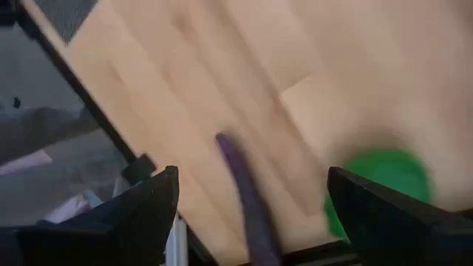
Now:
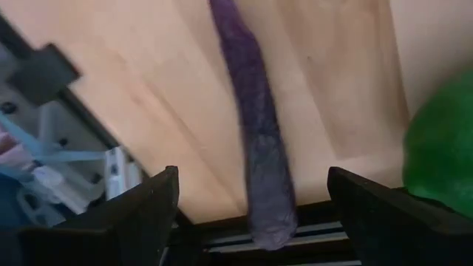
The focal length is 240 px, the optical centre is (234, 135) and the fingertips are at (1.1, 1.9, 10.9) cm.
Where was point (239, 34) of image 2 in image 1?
[232, 151]
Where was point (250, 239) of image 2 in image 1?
out of view
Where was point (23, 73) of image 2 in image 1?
[129, 169]
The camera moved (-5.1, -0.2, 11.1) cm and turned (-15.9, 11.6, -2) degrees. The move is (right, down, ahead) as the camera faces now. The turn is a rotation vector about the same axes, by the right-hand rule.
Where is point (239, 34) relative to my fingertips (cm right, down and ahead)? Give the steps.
Match in image 1: (232, 151)
Lens distortion: small
With the camera's turn undone = (232, 151) rotated by (15.9, -11.6, 2) degrees = (182, 82)
Shift in x = 182 - 239 = -57 px
Pixels from centre = 182 - 234 = -52 px
Depth = (focal length × move right - pixels from centre × move ahead) / shift = (240 × (-5.1) - (-52) × 11.1) / (-57) = (-1224 - (-577.2)) / (-57) = -646.8 / (-57) = 11.3 cm
Right of the camera = (x - centre x) × depth / focal length = (239 - 234) × 11.3 / 240 = 0.2 cm
Down from the camera = (y - centre y) × depth / focal length = (34 - 135) × 11.3 / 240 = -4.8 cm
From the fingertips = (right, down, depth) - fingertips = (0.2, -4.8, 11.3) - (1.1, 1.9, 10.9) = (-0.9, -6.7, 0.4) cm
Is that point where the fingertips would close? no
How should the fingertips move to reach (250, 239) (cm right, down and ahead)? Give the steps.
Match in image 1: out of view, so can't triangulate
Estimated depth ≈ 22.0 cm
Right of the camera = (x - centre x) × depth / focal length = (250 - 234) × 22.0 / 240 = 1.5 cm
Down from the camera = (y - centre y) × depth / focal length = (239 - 135) × 22.0 / 240 = 9.5 cm
From the fingertips = (right, down, depth) - fingertips = (1.5, 9.5, 22.0) - (1.1, 1.9, 10.9) = (0.4, 7.6, 11.1) cm
Is that point where the fingertips would close? no
